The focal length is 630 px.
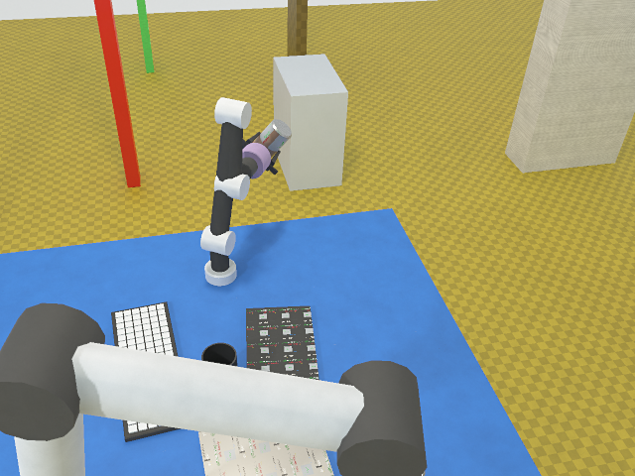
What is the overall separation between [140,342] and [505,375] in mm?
1441

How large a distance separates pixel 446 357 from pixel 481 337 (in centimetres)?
109.3

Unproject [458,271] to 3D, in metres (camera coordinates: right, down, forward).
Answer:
(0.617, 0.145, 2.770)

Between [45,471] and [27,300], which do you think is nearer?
[45,471]

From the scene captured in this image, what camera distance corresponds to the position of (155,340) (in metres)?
1.426

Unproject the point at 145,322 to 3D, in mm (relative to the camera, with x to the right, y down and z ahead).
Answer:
(-397, 196, 1464)

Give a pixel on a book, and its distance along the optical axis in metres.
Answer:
(281, 341), 1.440 metres

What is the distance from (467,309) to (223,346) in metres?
1.504

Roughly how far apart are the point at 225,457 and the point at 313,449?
0.167 m

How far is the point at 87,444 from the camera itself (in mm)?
1232

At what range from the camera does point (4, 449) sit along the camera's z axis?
3.994ft

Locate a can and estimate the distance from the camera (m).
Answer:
[274, 136], 1.679 m

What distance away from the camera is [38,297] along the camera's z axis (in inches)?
60.55

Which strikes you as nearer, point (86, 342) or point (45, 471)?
point (86, 342)

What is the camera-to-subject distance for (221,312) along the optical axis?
152.2 centimetres

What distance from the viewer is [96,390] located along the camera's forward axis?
0.634 meters

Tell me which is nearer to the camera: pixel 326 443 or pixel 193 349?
pixel 326 443

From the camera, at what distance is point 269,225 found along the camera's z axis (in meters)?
1.795

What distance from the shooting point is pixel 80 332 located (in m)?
0.662
